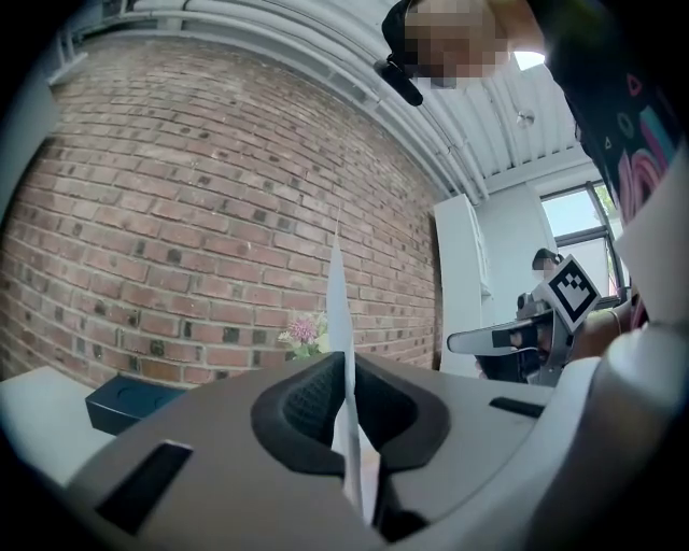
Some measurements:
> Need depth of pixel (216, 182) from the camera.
About 392 mm from the camera.
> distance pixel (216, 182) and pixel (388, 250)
The distance is about 774 mm.
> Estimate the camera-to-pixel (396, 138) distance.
1270 mm from the camera.
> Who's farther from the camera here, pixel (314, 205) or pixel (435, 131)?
Pixel (435, 131) is the more distant one.
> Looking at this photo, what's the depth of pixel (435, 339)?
It's about 1023 mm away.
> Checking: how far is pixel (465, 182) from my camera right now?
Approximately 1615 mm.
